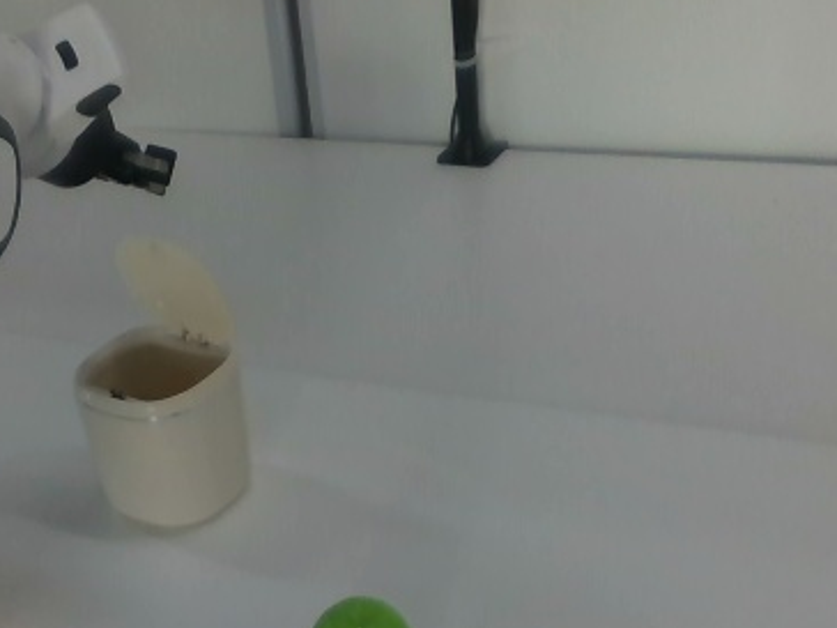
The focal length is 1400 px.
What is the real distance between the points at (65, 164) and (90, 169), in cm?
2.6
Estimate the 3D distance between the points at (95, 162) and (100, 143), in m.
0.014
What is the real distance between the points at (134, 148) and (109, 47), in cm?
11.4
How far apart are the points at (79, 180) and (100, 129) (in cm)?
4.1
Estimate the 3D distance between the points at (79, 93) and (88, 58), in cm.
2.5
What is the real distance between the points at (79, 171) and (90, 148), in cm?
2.0
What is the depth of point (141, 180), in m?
1.109
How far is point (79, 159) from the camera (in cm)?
100.4
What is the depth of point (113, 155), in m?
1.031
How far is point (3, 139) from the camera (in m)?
0.884
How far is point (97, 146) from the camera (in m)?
1.012
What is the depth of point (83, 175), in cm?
102.4
